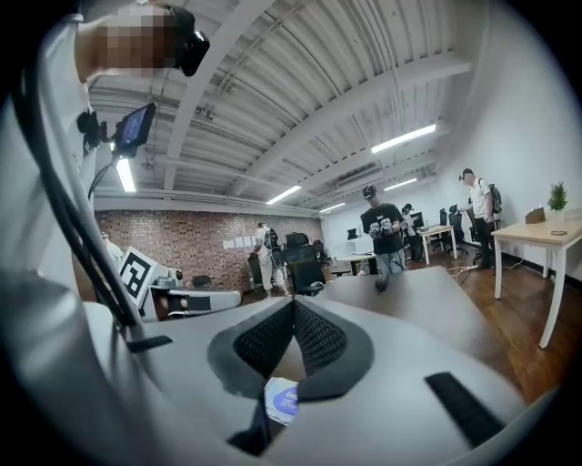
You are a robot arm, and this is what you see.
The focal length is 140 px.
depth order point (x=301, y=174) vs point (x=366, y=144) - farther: point (x=301, y=174)
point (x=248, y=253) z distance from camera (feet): 13.0
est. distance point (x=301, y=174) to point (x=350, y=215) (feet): 9.4
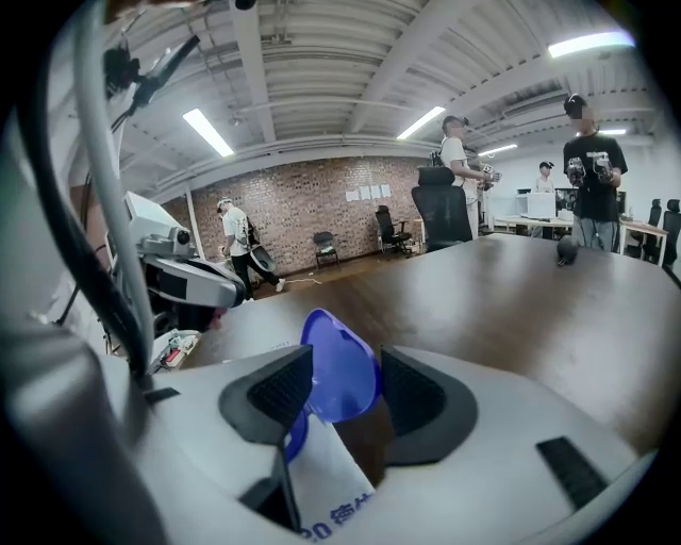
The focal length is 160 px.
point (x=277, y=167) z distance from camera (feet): 9.7
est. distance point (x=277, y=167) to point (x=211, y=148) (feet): 4.7
